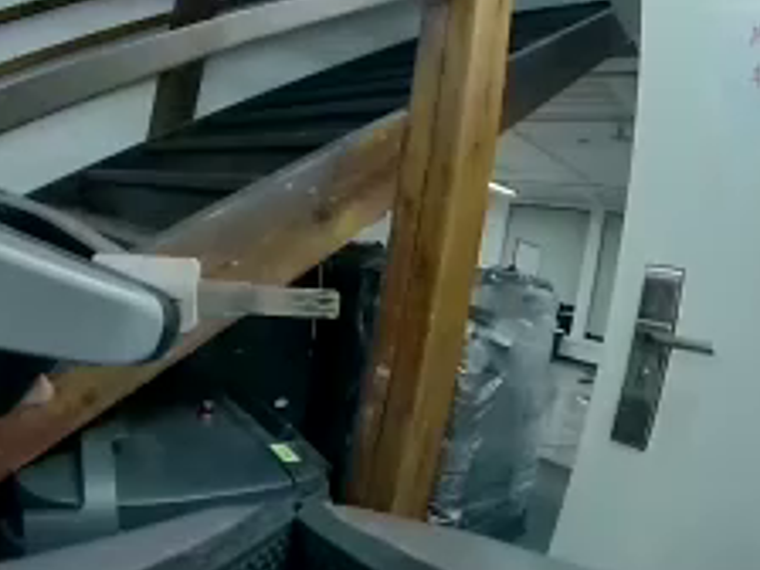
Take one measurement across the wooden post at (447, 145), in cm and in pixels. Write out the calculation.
True size ~ 20.5 cm
Opposite edges: (406, 140), (493, 152)
Size in the image = sqrt((493 - 406)**2 + (152 - 140)**2) = 88 px
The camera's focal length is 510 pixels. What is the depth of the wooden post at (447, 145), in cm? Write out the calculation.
Distance from the camera = focal length * true size / size in the image = 510 * 20.5 / 88 = 118.8 cm
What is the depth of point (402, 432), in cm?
114.4
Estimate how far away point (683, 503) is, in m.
0.793
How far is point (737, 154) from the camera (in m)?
0.784
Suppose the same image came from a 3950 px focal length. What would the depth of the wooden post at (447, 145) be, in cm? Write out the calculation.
Distance from the camera = focal length * true size / size in the image = 3950 * 20.5 / 88 = 920.2 cm
